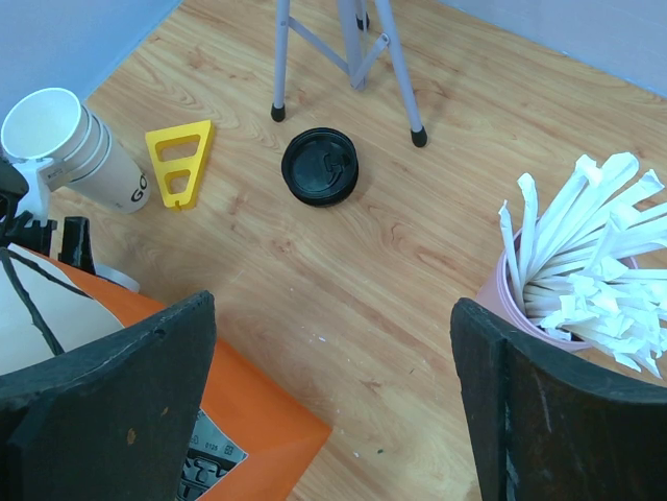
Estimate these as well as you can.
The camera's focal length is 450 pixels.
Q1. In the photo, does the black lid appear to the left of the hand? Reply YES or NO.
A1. YES

